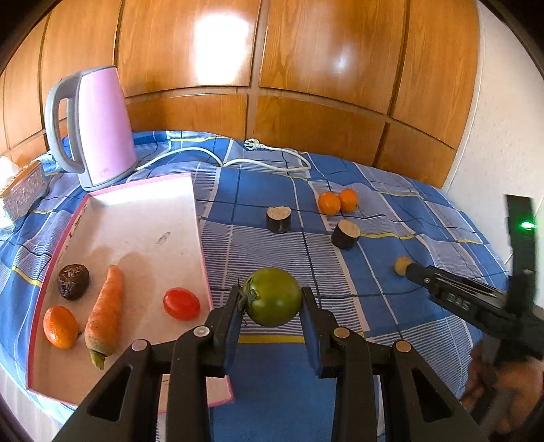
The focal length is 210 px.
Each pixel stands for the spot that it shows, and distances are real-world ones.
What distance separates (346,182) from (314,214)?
0.157 m

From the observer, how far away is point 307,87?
1.361ft

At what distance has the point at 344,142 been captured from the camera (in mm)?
516

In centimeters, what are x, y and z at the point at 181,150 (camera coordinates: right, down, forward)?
(-20.3, -19.9, 42.3)

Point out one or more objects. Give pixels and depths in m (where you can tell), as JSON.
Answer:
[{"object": "pink tray", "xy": [136, 218], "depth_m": 0.246}, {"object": "blue checked cloth", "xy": [272, 190], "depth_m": 0.341}, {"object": "orange fruit", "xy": [60, 327]}, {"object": "red tomato", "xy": [181, 303], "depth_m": 0.145}, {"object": "green tomato", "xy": [274, 296], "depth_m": 0.101}, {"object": "carrot", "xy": [106, 311], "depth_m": 0.121}]

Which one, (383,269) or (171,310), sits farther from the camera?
(383,269)

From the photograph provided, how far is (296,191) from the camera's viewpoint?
1.152ft

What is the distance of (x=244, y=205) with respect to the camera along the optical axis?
1.005ft

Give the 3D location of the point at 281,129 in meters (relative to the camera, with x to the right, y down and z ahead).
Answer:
(0.030, -0.276, 0.490)

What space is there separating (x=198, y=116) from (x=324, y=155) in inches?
13.54

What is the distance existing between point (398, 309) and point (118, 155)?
501 millimetres

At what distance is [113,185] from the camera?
304 millimetres

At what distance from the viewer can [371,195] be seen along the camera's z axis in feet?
1.268

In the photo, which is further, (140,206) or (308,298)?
(140,206)

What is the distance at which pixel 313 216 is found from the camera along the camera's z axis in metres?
0.310

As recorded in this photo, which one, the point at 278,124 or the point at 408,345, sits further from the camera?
the point at 278,124

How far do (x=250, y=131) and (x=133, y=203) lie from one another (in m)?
0.353

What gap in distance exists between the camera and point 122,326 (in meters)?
0.138
